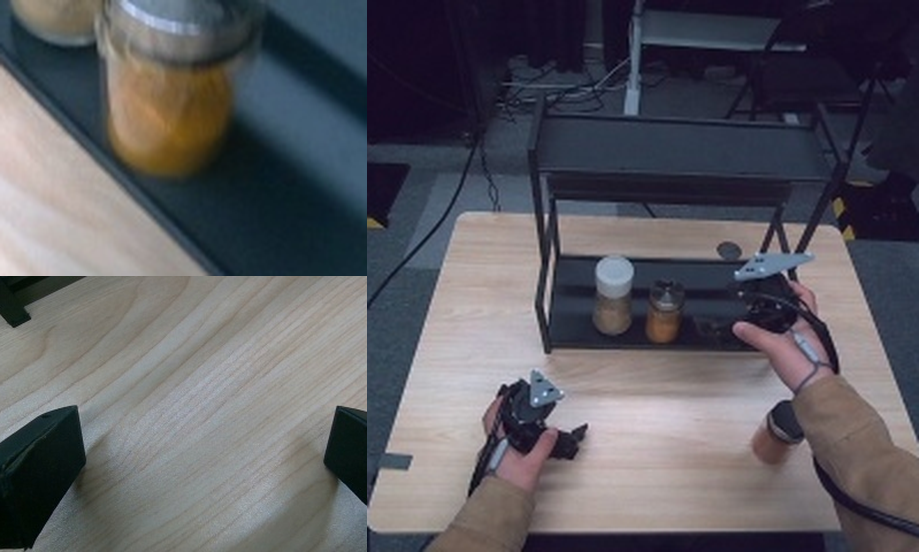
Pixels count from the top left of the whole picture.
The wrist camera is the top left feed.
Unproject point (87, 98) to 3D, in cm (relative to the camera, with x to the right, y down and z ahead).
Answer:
(-4.6, -1.9, 27.7)

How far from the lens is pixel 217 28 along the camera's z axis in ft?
0.568

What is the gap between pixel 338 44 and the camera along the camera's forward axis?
12.00 inches

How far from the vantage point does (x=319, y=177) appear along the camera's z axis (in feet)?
0.887

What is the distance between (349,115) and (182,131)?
100mm

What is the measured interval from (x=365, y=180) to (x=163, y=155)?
93mm

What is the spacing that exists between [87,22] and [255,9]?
0.117m

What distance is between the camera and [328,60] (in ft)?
0.983

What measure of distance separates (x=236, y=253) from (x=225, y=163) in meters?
0.040

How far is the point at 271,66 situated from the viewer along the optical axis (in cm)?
29.6

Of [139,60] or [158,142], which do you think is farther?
[158,142]

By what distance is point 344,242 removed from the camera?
10.17 inches

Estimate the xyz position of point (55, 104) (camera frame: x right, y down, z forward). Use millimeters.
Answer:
(-61, -16, 274)

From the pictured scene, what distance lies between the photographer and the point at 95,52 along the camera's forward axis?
0.289m

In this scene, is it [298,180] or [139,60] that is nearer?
[139,60]

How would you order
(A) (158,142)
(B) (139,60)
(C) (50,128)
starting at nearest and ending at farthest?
(B) (139,60), (A) (158,142), (C) (50,128)

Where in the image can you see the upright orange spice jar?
(174, 52)

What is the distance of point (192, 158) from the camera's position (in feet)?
0.816
